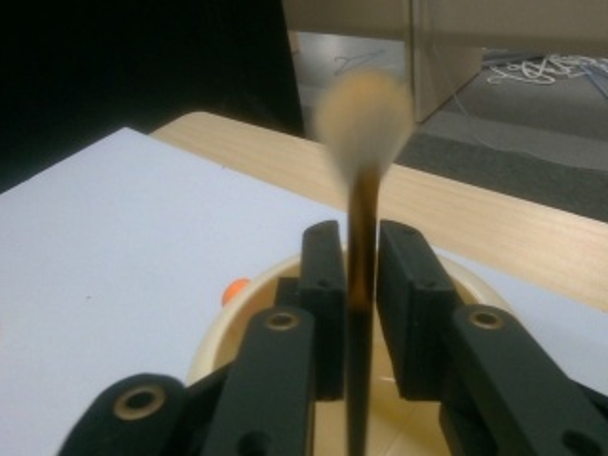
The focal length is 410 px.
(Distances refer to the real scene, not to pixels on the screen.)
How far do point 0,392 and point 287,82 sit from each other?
3.802ft

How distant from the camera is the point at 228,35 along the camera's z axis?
4.033 feet

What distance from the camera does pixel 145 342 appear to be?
254mm

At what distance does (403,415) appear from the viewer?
0.187 meters

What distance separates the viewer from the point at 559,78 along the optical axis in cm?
173.9

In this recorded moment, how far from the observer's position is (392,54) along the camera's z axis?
2212 mm

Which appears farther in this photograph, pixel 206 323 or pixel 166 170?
pixel 166 170

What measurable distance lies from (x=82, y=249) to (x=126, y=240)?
1.45 inches

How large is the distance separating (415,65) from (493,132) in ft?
1.265

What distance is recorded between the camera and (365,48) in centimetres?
235.0

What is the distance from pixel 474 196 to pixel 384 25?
1376 millimetres

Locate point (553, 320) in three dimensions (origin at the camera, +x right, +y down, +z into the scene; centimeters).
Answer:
(13.3, 4.9, 21.3)

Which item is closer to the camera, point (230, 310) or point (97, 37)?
point (230, 310)

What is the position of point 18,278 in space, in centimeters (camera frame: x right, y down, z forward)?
(-22.1, 3.9, 32.6)

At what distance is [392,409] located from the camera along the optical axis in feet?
0.621

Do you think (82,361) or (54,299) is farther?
(54,299)

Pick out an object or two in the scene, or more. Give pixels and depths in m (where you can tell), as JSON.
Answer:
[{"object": "holder", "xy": [223, 337], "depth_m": 0.103}, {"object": "makeup brush", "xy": [361, 118]}]

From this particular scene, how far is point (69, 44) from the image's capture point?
0.913m
